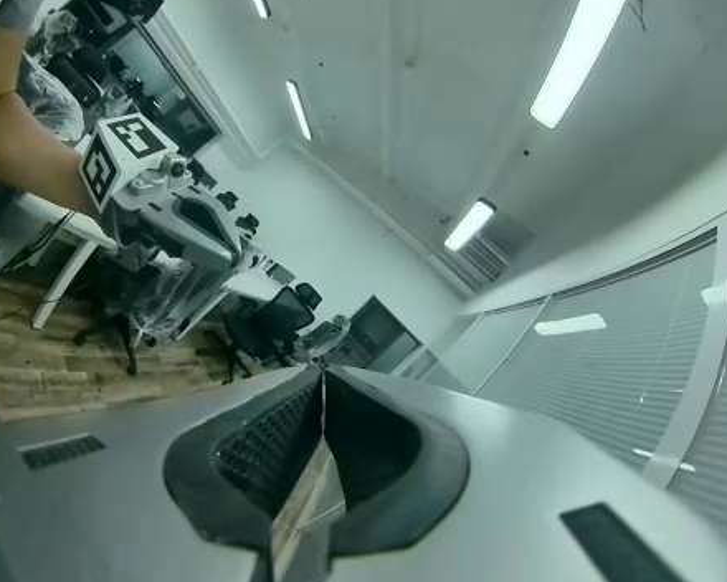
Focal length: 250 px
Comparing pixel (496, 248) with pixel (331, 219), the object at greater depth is pixel (331, 219).
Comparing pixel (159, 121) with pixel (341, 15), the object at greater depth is pixel (159, 121).
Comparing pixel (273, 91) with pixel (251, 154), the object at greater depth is pixel (251, 154).
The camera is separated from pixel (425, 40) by 1.74 m.
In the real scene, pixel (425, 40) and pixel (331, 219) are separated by 3.36 m, point to point.
